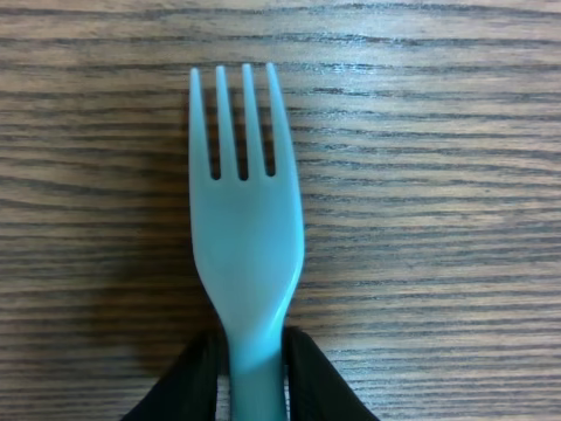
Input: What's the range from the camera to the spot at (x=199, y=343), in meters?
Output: 0.082 meters
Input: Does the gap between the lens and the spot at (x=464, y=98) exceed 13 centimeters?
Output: nope
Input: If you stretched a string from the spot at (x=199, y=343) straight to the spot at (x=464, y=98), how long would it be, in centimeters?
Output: 8.2 centimeters
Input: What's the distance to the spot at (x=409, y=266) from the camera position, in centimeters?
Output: 9.6 centimeters
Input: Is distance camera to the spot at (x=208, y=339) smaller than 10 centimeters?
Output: yep
